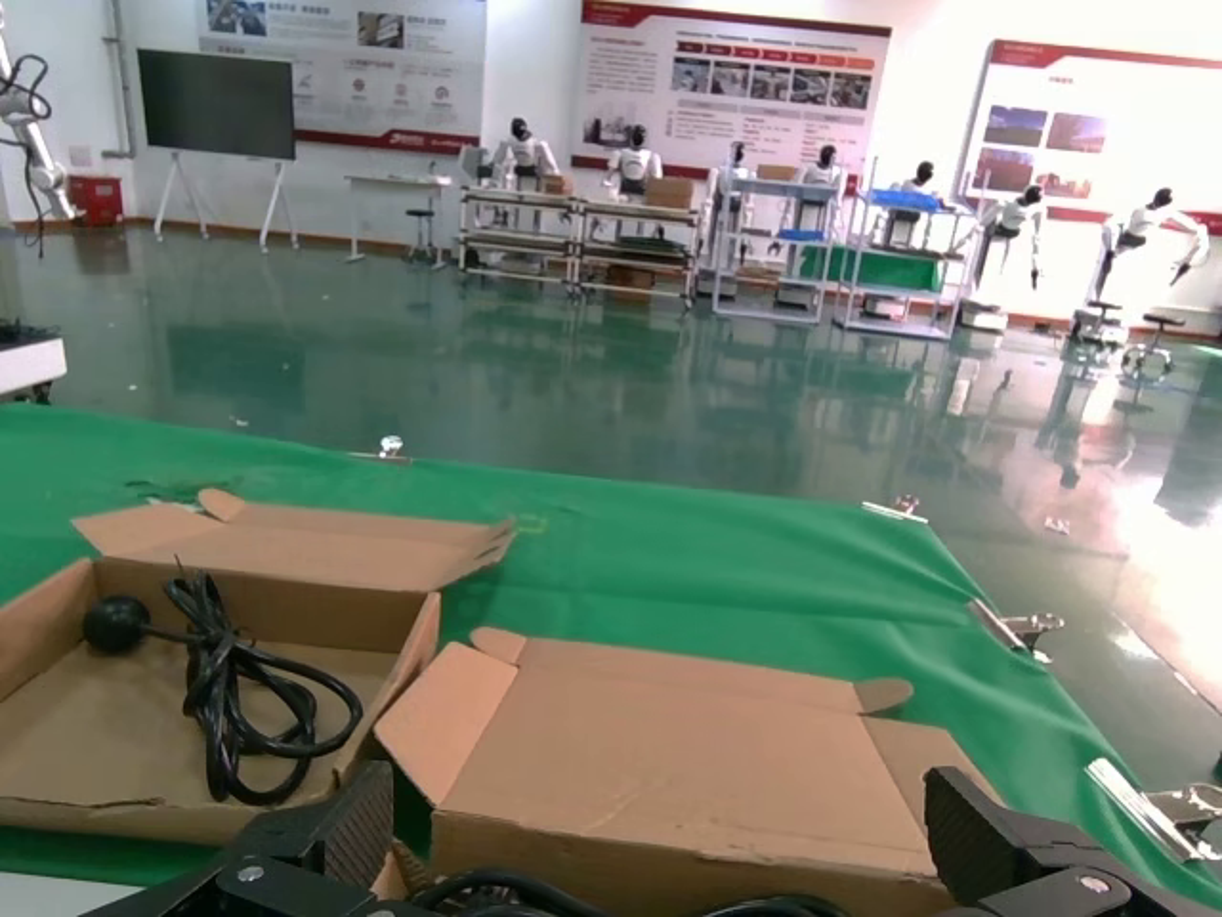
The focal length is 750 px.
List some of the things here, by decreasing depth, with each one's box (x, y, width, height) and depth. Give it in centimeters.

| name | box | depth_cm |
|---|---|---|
| black stool | [405, 208, 30, 52] | 694.9 |
| small white table | [346, 174, 107, 95] | 687.2 |
| metal shelf rack | [458, 187, 122, 105] | 684.4 |
| white humanoid robot | [493, 117, 66, 74] | 673.6 |
| metal shelf rack | [575, 201, 124, 108] | 670.1 |
| white wall poster | [197, 0, 290, 155] | 665.9 |
| white wall poster | [573, 0, 317, 178] | 663.3 |
| red box | [69, 176, 55, 51] | 663.2 |
| black display screen | [139, 50, 157, 110] | 659.6 |
| white humanoid robot | [951, 185, 95, 147] | 653.7 |
| metal shelf rack | [834, 160, 144, 180] | 630.5 |
| black stool | [1121, 313, 65, 69] | 610.5 |
| small white table | [0, 338, 67, 57] | 260.7 |
| silver metal clip | [1086, 758, 136, 104] | 44.1 |
| open cardboard box | [0, 491, 514, 353] | 41.5 |
| coiled black cable | [145, 571, 218, 235] | 38.4 |
| open cardboard box | [376, 629, 609, 288] | 37.9 |

